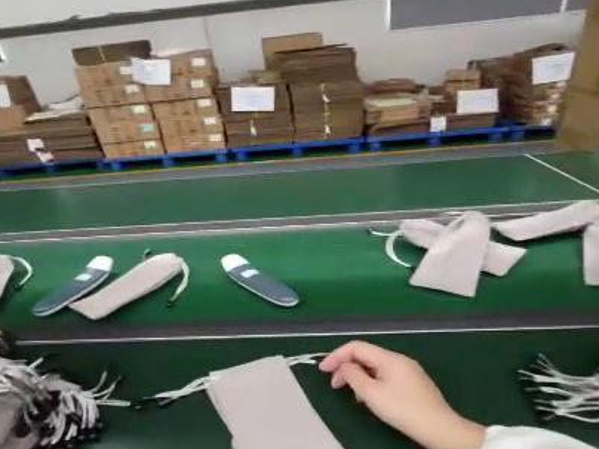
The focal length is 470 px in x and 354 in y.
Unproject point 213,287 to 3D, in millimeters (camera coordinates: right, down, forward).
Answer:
(-127, 121, 663)

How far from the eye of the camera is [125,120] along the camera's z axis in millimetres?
3425

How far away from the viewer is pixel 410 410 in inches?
15.37

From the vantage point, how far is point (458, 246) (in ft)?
2.248

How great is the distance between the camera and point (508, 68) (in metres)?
4.313

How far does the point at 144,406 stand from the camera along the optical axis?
0.453 meters

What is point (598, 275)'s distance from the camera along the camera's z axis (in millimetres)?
655

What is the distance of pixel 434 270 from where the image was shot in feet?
2.142

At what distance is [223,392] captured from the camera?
0.462 m

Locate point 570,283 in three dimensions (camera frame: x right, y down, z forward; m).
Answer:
(0.357, 0.106, 0.662)

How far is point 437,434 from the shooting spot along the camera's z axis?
1.243 feet

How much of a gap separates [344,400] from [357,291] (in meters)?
0.212

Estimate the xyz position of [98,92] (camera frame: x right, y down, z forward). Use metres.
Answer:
(-1.470, -1.276, 3.302)
